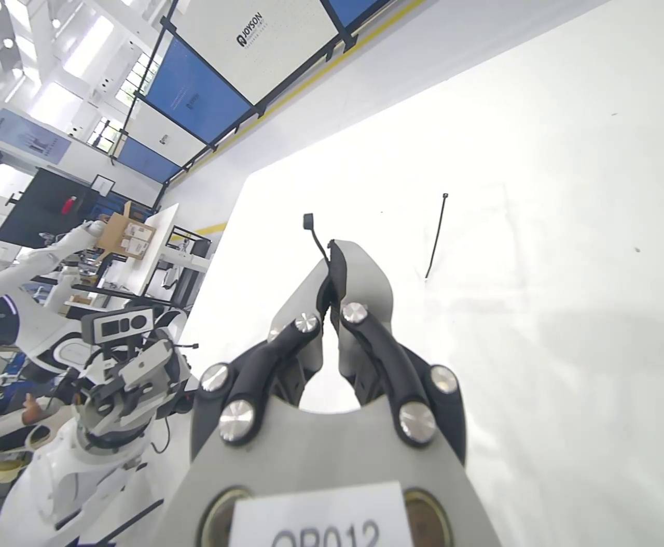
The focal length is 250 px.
- Estimate depth: the point at x=502, y=418. In millimetres, please.
- 191 millimetres
- From the camera's point of view, is the point at x=442, y=305 more than 420 millimetres away? (yes/no)
- no
- Need to know the nearer one: the point at x=439, y=171 or the point at x=248, y=131.
- the point at x=439, y=171
- Q: distance between the point at x=442, y=305 and the point at x=517, y=413? In millimetres, please.
- 104 millimetres
- What is the depth value of the point at x=396, y=28? In millimetres, please.
- 1662 millimetres
- I wonder if the point at x=517, y=413 is further away from the camera than the point at x=544, y=63. (yes/no)
- no
- For the log: distance between the point at x=502, y=418 and the point at x=248, y=131? In millimetres, please.
- 3415 millimetres
- Find the real distance, not the image one, between the point at x=439, y=171 and the point at x=544, y=63. In millimetres, please.
- 159 millimetres
